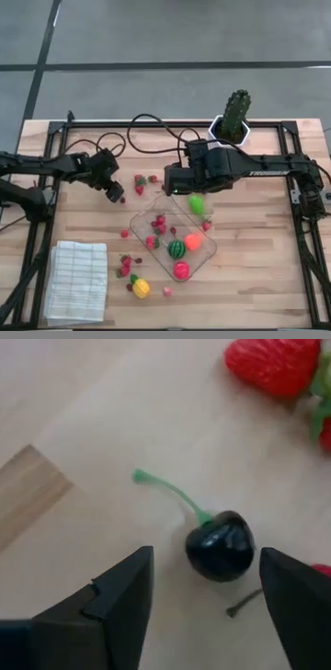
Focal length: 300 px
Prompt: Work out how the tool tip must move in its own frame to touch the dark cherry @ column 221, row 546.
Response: 0.2 inches to the right, 0.3 inches up, 0.2 inches back

